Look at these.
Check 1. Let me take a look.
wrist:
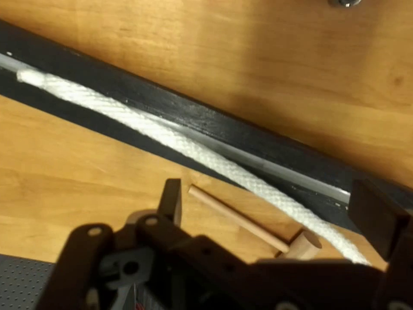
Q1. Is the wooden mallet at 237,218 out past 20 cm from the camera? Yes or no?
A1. yes

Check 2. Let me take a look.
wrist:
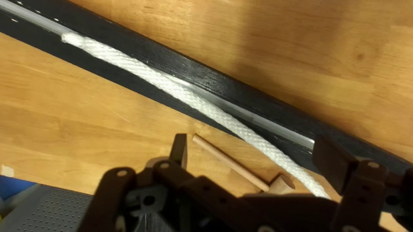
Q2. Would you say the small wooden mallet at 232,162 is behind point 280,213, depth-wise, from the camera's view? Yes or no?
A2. yes

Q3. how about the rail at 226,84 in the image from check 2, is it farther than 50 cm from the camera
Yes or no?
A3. no

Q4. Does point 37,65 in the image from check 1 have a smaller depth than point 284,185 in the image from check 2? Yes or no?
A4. yes

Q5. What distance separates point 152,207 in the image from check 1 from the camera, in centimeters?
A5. roughly 41.6 cm

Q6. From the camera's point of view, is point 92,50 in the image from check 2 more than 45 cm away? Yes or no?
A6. no

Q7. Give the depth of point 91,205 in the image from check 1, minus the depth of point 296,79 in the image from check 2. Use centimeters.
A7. 8.7 cm

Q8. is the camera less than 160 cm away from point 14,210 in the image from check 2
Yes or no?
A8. yes

